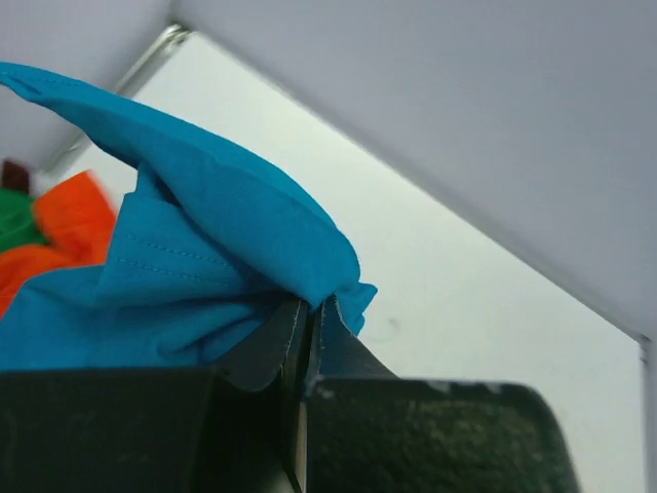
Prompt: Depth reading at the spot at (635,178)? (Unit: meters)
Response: Approximately 0.595 meters.

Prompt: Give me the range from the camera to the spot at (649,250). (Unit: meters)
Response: Approximately 0.713 meters.

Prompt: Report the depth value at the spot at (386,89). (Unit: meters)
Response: Approximately 0.598 meters.

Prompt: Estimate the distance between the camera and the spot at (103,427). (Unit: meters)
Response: Approximately 0.031 meters.

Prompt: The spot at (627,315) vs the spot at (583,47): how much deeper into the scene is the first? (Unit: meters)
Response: Approximately 0.431 meters.

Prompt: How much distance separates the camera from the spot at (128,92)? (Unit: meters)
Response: Approximately 0.566 meters.

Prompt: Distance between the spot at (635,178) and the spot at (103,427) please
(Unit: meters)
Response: Approximately 0.750 meters.

